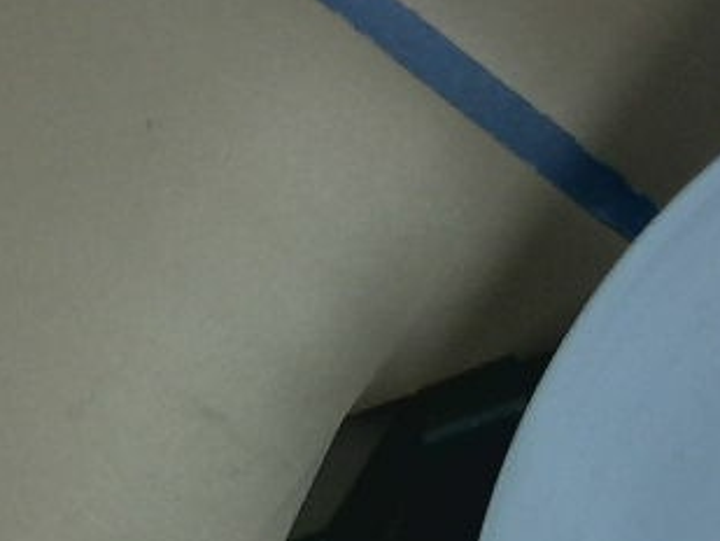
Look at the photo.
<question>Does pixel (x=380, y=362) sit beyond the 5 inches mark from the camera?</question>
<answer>Yes</answer>
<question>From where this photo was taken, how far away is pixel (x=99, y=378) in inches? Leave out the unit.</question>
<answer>9.4</answer>
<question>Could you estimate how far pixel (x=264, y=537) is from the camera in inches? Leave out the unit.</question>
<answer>9.5</answer>
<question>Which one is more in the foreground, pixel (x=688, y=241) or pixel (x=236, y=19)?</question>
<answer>pixel (x=688, y=241)</answer>
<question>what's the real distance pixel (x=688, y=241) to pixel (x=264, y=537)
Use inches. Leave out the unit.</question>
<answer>4.7</answer>
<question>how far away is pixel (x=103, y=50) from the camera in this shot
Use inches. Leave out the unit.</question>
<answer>9.0</answer>
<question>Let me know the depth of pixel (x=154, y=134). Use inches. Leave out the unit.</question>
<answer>9.1</answer>
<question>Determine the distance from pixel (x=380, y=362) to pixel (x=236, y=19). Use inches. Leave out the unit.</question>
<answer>3.0</answer>
